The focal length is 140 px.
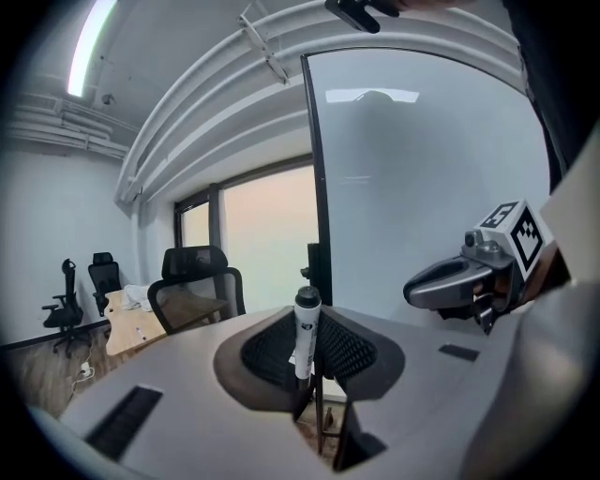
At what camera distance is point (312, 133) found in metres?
0.250

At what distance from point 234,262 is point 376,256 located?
4.204 feet

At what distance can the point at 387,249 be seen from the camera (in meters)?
0.225

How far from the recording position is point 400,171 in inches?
8.37

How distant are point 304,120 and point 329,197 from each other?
2.621ft

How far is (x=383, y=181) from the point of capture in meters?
0.222

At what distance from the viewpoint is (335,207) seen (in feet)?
0.810

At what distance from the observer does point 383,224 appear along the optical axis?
226 mm

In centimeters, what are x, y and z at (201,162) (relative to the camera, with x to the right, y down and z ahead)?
(-85.8, -64.5, 97.1)

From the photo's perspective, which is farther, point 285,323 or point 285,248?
point 285,248

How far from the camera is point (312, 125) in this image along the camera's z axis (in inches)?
9.80

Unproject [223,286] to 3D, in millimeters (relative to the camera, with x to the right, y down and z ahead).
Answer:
(-449, 279, 729)

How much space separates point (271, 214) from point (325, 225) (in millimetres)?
938

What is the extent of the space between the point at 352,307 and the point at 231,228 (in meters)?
1.285

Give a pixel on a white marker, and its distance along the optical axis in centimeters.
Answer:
(304, 329), 9.1 centimeters

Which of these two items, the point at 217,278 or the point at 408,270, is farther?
the point at 217,278

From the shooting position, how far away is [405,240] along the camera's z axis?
0.216 metres

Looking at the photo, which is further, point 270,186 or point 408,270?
point 270,186
